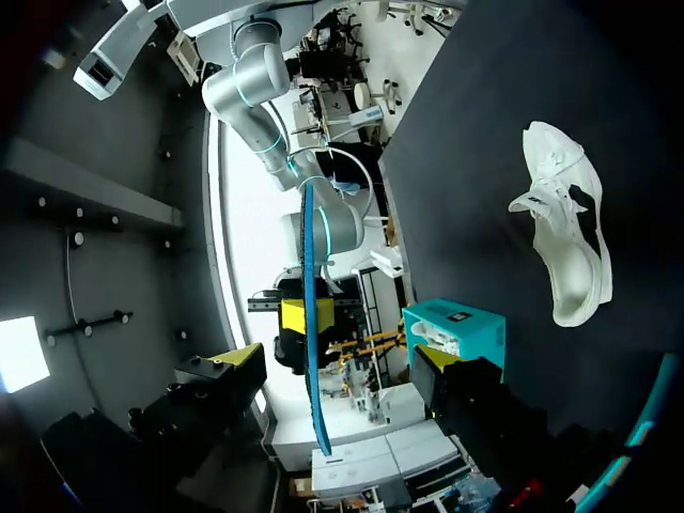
**Question:** what's the real distance the surface at [218, 185] to the surface at [467, 324]
**Answer:** 3.52 m

**Question:** What is the depth value of the surface at [218, 185]?
**Answer:** 2.92 m

**Question:** Is it the surface at [467, 324] or the surface at [389, 284] that's closer to the camera?
**Answer:** the surface at [467, 324]

**Question:** How far into the scene is the surface at [455, 237], counting from the camera?
**Answer:** 0.57 m

**Question:** Find the distance between the surface at [358, 429] and the camera.
**Answer:** 2.71 m

**Question:** Who is nearer to the camera, the surface at [245, 188] or the surface at [320, 104]?
**Answer:** the surface at [320, 104]

